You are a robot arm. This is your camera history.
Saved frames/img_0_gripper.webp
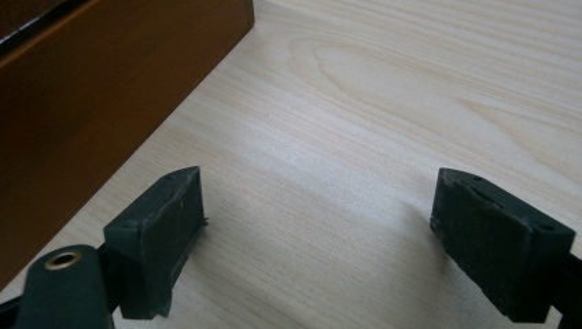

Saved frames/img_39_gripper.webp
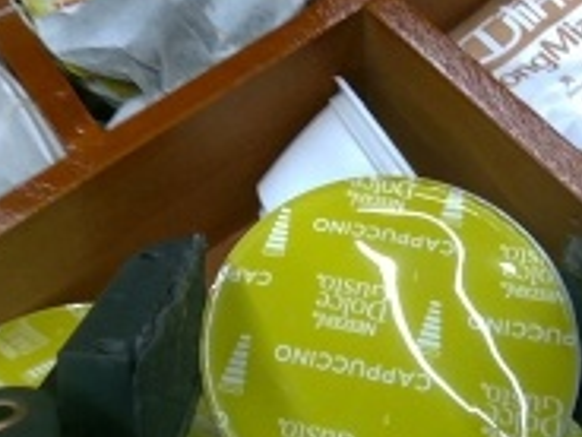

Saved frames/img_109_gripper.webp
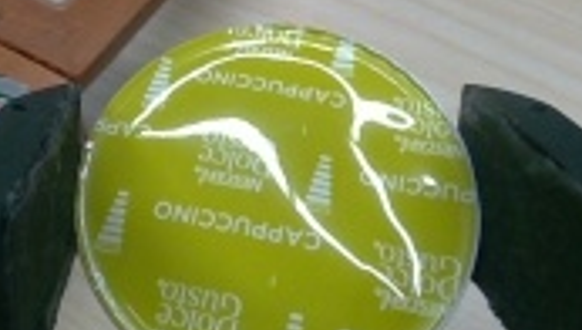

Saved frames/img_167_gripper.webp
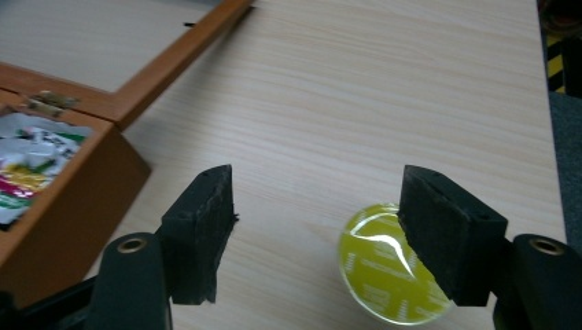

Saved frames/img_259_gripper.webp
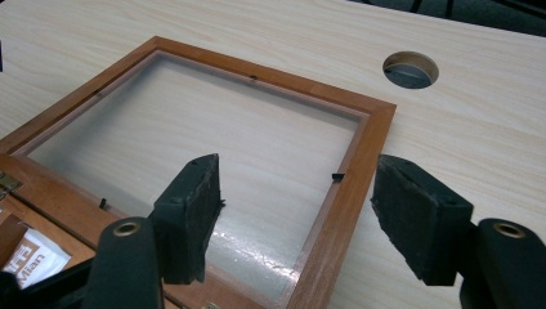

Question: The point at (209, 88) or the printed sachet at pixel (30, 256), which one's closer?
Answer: the printed sachet at pixel (30, 256)

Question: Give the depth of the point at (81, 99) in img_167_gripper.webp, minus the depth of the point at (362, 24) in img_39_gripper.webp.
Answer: 2 cm

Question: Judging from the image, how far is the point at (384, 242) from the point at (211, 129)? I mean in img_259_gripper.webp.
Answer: 17 cm

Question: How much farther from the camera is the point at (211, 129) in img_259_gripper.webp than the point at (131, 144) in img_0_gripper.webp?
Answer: 14 cm

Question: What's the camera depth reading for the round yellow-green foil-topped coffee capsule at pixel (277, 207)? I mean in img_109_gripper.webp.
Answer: 8 cm

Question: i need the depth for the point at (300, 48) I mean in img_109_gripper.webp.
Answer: 9 cm

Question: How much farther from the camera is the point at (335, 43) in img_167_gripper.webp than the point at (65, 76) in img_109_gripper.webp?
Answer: 8 cm

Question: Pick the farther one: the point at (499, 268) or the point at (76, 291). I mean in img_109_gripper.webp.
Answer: the point at (76, 291)

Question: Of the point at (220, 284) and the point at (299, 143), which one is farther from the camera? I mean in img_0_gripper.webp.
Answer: the point at (299, 143)

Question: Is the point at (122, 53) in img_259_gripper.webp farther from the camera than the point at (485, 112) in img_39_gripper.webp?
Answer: yes

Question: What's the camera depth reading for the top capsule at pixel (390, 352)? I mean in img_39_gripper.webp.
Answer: 8 cm

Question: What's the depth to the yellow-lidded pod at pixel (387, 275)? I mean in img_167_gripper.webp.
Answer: 13 cm

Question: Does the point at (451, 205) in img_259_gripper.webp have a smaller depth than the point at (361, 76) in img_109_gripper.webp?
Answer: yes

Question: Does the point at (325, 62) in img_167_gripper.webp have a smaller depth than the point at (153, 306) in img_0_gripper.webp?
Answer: no

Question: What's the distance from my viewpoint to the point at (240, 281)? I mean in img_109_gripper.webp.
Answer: 8 cm

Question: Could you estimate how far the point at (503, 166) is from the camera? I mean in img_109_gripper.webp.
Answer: 9 cm

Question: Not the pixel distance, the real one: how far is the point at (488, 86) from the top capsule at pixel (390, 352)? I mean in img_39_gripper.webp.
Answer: 7 cm

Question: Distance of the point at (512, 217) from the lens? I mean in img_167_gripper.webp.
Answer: 18 cm

